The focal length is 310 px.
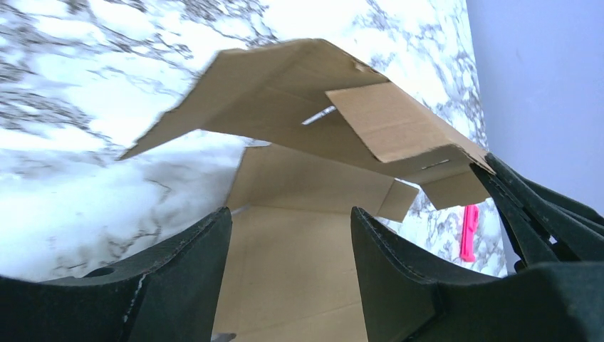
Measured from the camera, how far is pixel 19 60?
166mm

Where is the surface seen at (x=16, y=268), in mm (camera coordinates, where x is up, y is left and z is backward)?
(-48, 147, -156)

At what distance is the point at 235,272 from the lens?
0.756 feet

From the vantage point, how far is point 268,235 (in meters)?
0.252

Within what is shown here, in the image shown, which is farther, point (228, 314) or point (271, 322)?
point (271, 322)

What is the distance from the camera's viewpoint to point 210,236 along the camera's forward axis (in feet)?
0.372

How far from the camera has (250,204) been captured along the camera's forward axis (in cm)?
24.7

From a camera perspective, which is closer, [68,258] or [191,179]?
[68,258]

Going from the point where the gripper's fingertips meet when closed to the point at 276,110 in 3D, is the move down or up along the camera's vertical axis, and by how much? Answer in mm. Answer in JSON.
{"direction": "up", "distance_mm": 53}

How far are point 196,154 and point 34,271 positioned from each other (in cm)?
11.2

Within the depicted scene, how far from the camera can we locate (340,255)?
0.303 metres

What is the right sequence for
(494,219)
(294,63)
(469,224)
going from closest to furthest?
(294,63) < (469,224) < (494,219)

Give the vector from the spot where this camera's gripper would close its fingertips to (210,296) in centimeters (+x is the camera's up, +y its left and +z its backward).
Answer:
(-2.6, 2.8, 3.6)

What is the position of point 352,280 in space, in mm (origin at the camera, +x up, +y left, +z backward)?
(-107, -49, -312)

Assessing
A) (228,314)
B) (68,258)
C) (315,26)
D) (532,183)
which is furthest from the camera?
(315,26)

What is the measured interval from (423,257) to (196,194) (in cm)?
17.8

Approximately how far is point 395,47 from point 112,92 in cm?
38.7

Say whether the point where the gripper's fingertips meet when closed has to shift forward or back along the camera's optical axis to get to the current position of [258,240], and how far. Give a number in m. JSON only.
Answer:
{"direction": "forward", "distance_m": 0.097}

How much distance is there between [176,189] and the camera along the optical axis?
21.5cm

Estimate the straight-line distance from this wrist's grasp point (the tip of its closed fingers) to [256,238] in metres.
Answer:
0.106

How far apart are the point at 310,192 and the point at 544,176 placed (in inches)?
24.55

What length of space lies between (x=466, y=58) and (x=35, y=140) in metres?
0.742

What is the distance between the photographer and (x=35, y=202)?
16.4cm

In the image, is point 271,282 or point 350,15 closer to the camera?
point 271,282

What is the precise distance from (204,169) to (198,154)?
11 mm

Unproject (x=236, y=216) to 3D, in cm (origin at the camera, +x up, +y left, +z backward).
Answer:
(-3.2, 5.2, -23.8)

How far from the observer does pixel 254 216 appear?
247mm
